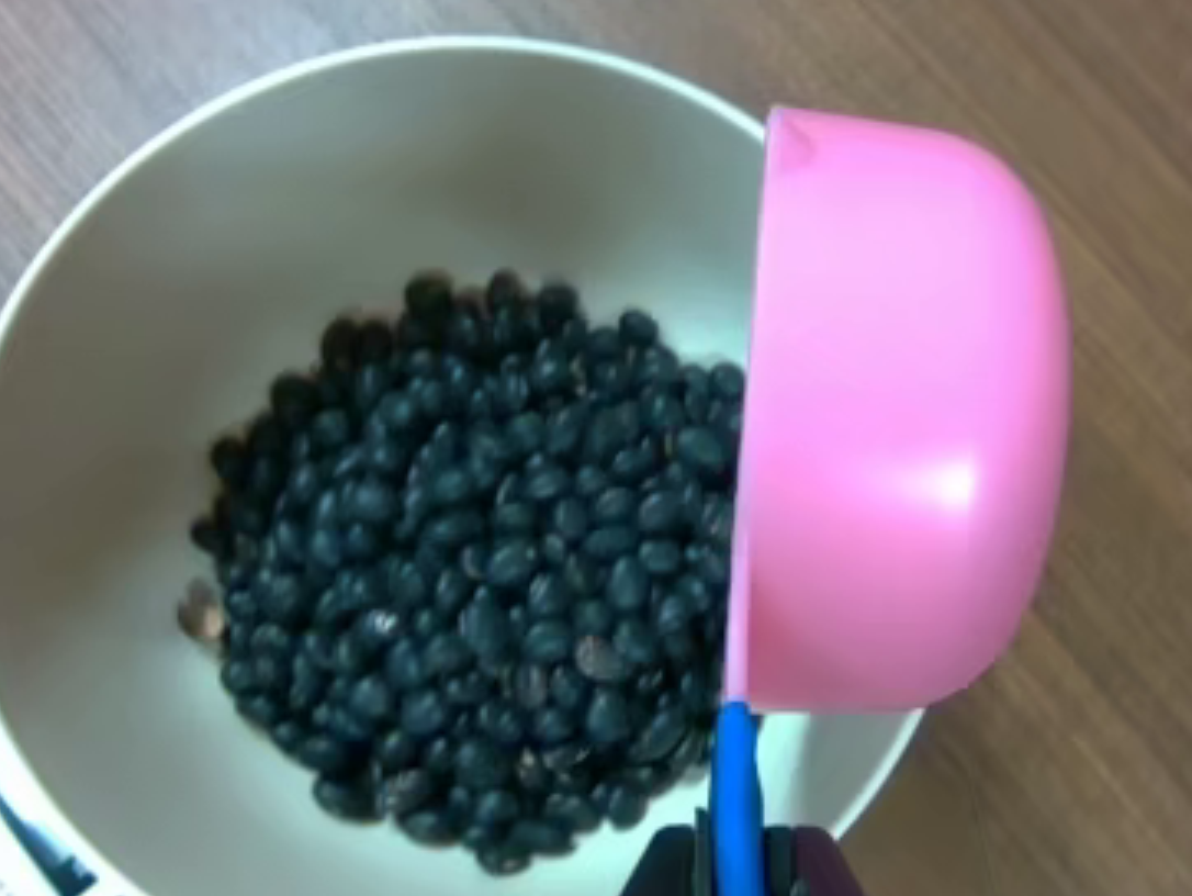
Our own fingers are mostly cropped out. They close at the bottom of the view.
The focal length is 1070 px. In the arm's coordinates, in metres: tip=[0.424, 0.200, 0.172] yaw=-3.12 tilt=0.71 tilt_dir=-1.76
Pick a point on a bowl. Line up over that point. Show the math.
Bowl: pixel (475, 156)
Spot straight below the gripper: (637, 819)
Error right in the picture ~ -0.040 m
Error up in the picture ~ 0.131 m
Picture right, in the arm's axes = (cos(yaw), sin(yaw)) = (cos(-3.12), sin(-3.12)) = (-1.000, -0.022)
Picture up, in the arm's axes = (-sin(yaw), cos(yaw)) = (0.022, -1.000)
Move = error right * picture right + error up * picture up = -0.040 * (-1.000, -0.022) + 0.131 * (0.022, -1.000) = (0.043, -0.130) m
Target = tip + move = (0.424, 0.200) + (0.043, -0.130) = (0.467, 0.070) m
Length of the move = sqrt(0.043**2 + (-0.130)**2) = 0.137 m
Already lined up (within 0.02 m)? 0.137 >= 0.02, so no
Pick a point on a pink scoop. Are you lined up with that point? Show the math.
Pink scoop: pixel (907, 403)
Spot straight below the gripper: (637, 819)
Error right in the picture ~ 0.012 m
Error up in the picture ~ 0.041 m
Picture right, in the arm's axes = (cos(yaw), sin(yaw)) = (cos(-3.12), sin(-3.12)) = (-1.000, -0.022)
Picture up, in the arm's axes = (-sin(yaw), cos(yaw)) = (0.022, -1.000)
Move = error right * picture right + error up * picture up = 0.012 * (-1.000, -0.022) + 0.041 * (0.022, -1.000) = (-0.011, -0.041) m
Target = tip + move = (0.424, 0.200) + (-0.011, -0.041) = (0.413, 0.159) m
Length of the move = sqrt((-0.011)**2 + (-0.041)**2) = 0.042 m
Lined up (within 0.02 m)? 0.042 >= 0.02, so no
